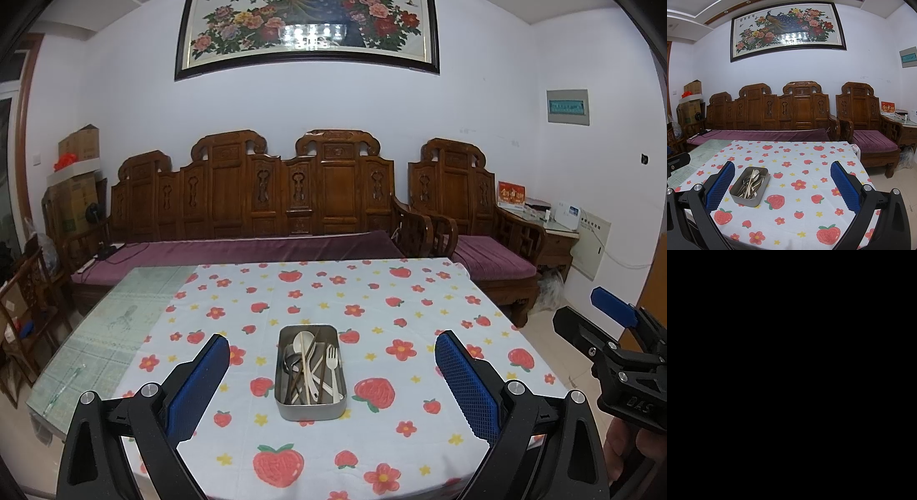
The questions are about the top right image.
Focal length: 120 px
I'm trying to tell which is farther from the camera, pixel (758, 114) or pixel (849, 203). pixel (758, 114)
Please tell me the depth of the tin located at (747, 200) as seen from the camera. (in cm) No need to be exact. Just the number. 35
Which has the larger distance to the camera, pixel (788, 182) or pixel (799, 113)? pixel (799, 113)
Give an estimate of the distance between the tin located at (747, 200) and pixel (788, 182). (in cm) No need to be exact. Just the number. 22
how far is pixel (799, 113) from pixel (758, 114) in real life
(in cm) No need to be exact. Just the number. 59
Next, the distance between pixel (801, 51) and pixel (801, 125). (in cm) No need to be exact. Just the number. 105
i need the depth for pixel (738, 36)
(in cm) No need to be exact. Just the number. 144
For this image, determine the depth of pixel (801, 125). (in cm) No need to be exact. Just the number. 157
